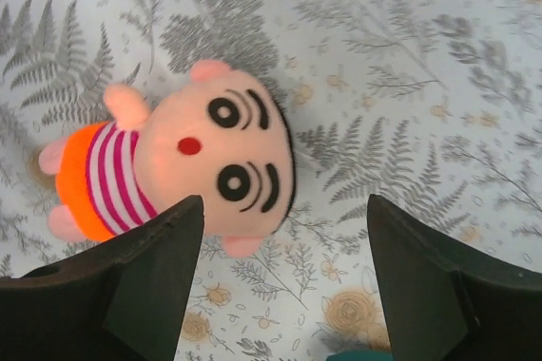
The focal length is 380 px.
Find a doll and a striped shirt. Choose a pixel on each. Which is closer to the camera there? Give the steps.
Doll: pixel (215, 142), depth ≈ 22.1 cm
Striped shirt: pixel (122, 207), depth ≈ 24.6 cm
Compare the depths: 22.1 < 24.6
Answer: doll
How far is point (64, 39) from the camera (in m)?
0.305
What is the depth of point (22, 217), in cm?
32.6
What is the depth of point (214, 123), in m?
0.224
